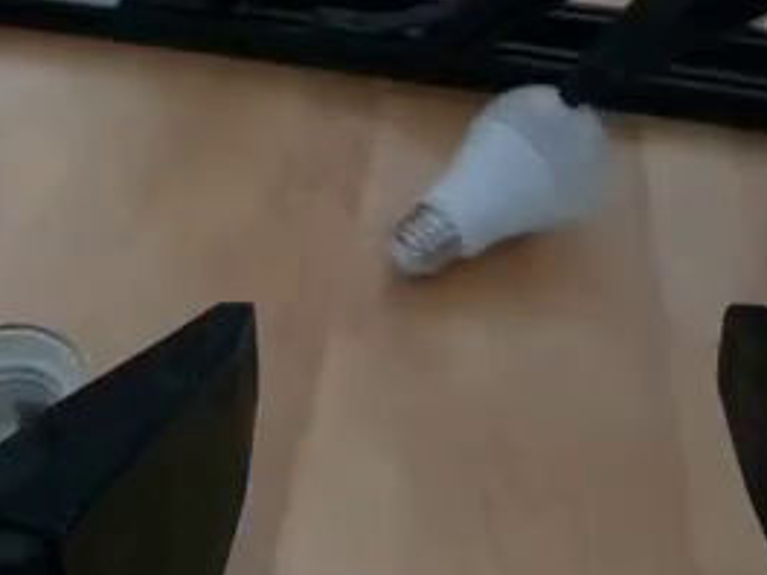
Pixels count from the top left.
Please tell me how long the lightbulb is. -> 0.083 m
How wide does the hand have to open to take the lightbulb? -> 0.049 m
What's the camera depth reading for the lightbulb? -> 0.375 m
